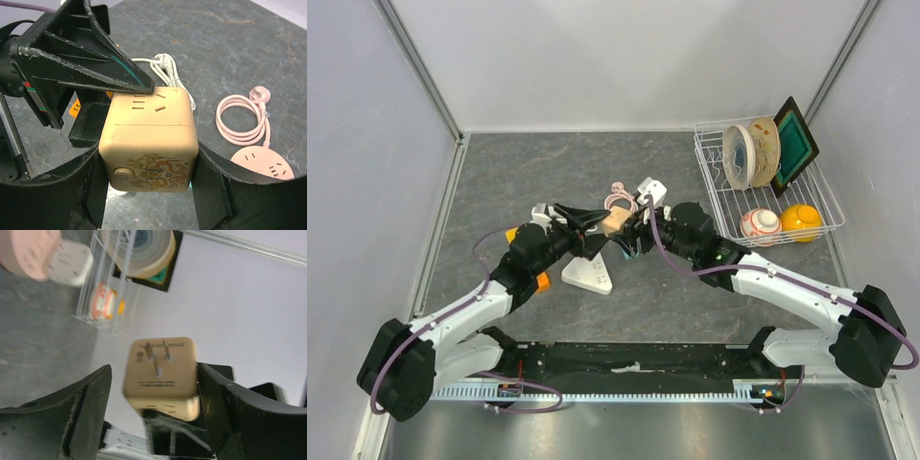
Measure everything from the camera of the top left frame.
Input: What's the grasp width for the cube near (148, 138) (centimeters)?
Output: about 5.5 centimeters
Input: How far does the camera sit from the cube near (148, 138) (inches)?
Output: about 4.0 inches
